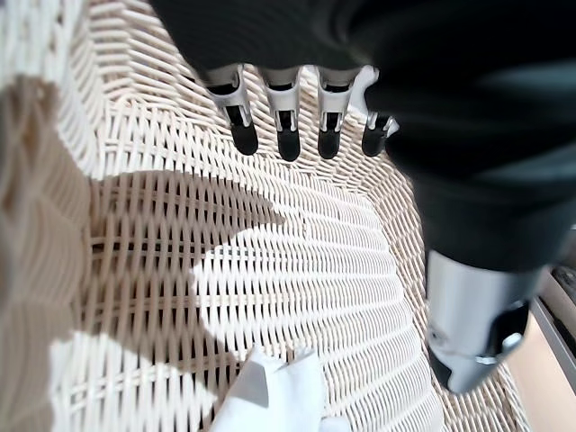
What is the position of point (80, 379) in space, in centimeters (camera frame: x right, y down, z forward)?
(-8.3, 5.7, 11.0)

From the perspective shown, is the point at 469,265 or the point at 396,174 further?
the point at 396,174

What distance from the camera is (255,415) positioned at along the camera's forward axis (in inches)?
5.65

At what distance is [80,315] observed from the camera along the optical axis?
0.119 m

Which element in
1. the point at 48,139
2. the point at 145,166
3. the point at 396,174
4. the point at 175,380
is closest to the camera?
the point at 48,139

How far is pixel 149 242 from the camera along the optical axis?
14.9 cm

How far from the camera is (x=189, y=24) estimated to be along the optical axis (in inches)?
2.62

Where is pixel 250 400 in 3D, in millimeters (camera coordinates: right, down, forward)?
(-22, 87, 145)

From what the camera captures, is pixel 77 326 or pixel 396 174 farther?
pixel 396 174

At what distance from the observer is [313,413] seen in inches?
6.59

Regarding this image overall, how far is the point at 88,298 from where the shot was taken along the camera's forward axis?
123 millimetres

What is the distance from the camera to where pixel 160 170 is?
171 mm

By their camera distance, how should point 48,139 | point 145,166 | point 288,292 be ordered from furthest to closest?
1. point 288,292
2. point 145,166
3. point 48,139

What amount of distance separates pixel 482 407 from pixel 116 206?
31.7 cm

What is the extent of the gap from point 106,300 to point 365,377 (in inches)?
7.16

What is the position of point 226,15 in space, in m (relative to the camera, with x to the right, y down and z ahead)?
(-0.015, -0.048, 0.062)

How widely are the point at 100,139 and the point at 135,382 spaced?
0.405 ft

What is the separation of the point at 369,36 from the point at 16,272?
0.111 m

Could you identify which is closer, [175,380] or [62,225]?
[62,225]

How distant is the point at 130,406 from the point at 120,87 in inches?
6.51

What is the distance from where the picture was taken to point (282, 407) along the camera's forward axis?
0.510 feet

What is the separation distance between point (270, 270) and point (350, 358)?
0.092 meters

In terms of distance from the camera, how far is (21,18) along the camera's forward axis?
7.8 centimetres
